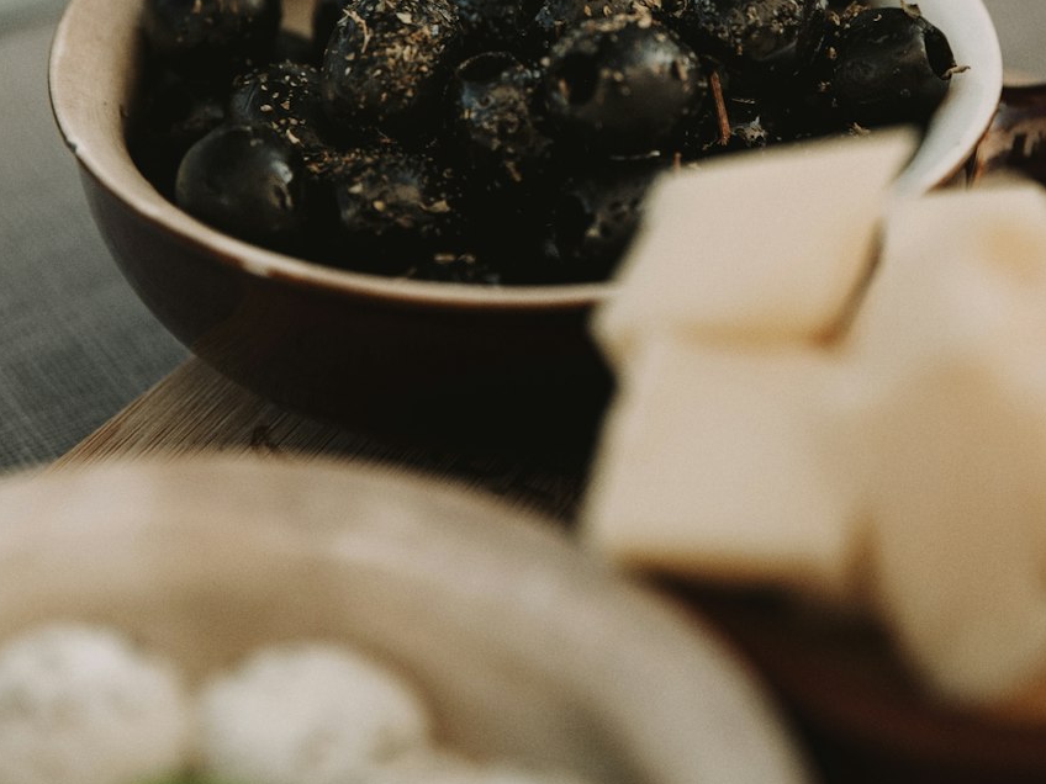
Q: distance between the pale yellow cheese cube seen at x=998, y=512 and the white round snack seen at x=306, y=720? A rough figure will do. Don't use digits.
eight centimetres
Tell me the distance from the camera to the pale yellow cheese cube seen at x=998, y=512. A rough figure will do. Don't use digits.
twenty-seven centimetres
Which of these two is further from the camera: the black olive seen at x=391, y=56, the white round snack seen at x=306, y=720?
the black olive
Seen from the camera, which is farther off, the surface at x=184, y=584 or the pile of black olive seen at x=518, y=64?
the pile of black olive seen at x=518, y=64
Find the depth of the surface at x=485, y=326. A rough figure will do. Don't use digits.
thirty-two centimetres
